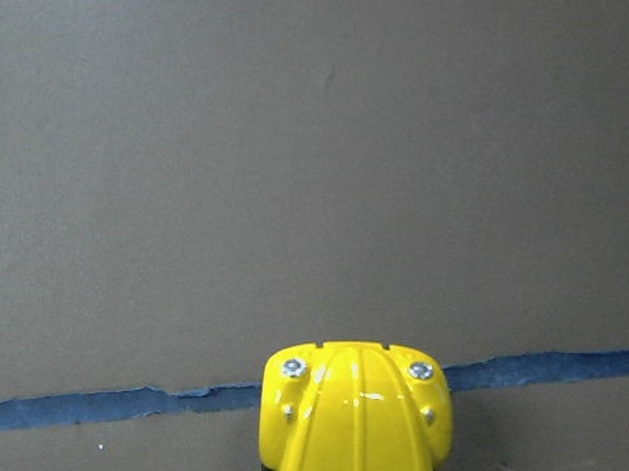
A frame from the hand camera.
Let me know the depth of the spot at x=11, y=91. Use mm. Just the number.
222

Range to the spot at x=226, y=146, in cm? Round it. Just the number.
21

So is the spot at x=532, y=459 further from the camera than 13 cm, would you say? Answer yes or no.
yes

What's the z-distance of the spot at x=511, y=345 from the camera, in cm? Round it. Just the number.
19

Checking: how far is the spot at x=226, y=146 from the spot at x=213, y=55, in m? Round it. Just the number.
0.04

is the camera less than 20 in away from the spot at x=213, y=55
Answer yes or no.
yes

